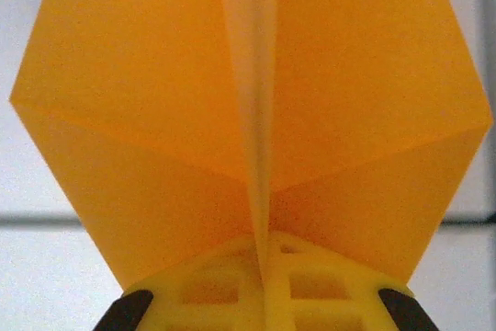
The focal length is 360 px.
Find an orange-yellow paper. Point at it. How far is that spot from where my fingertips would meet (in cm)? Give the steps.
Where the fingertips would meet: pixel (262, 251), depth ≈ 9.3 cm
Orange-yellow paper: pixel (151, 105), depth ≈ 7.1 cm
Forward = object depth − fingertip depth = 7.1 − 9.3 = -2.2 cm
Right of the fingertips ≈ -2.2 cm
Down from the fingertips ≈ -3.7 cm
Total distance = √(forward² + right² + down²) = √((-2.2)² + (-2.2)² + (-3.7)²) = 4.8 cm
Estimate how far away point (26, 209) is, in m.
0.14
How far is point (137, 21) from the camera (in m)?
0.07
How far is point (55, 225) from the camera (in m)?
0.14
